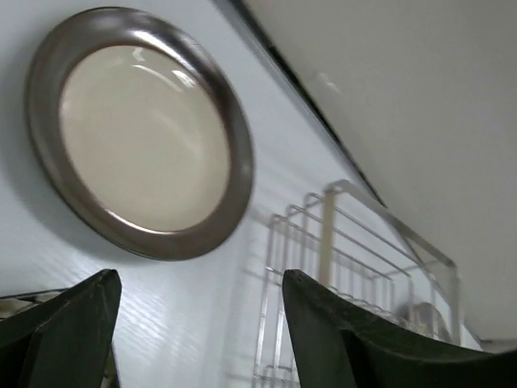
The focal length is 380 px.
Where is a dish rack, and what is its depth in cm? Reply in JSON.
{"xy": [325, 237], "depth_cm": 33.0}
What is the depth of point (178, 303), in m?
0.342
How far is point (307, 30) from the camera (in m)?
0.473
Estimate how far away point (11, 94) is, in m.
0.278
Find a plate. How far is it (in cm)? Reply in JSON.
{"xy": [138, 125], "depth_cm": 34.7}
